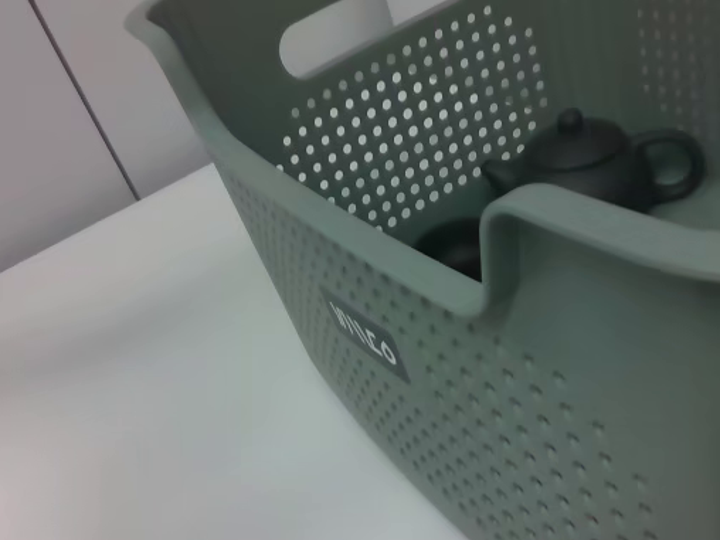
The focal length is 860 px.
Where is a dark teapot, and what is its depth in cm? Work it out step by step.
Location: (584, 156)
Opposite edges: (524, 149), (704, 173)
Apparent size = √((704 - 524)² + (173 - 149)²) = 182 px
True size ≈ 10.1 cm
Depth = focal length × true size / apparent size = 860 × 10.1 / 182 = 47.7 cm
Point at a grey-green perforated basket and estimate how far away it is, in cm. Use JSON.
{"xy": [612, 408], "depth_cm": 17.7}
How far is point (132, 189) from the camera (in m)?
0.744
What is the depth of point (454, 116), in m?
0.485
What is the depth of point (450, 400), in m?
0.251
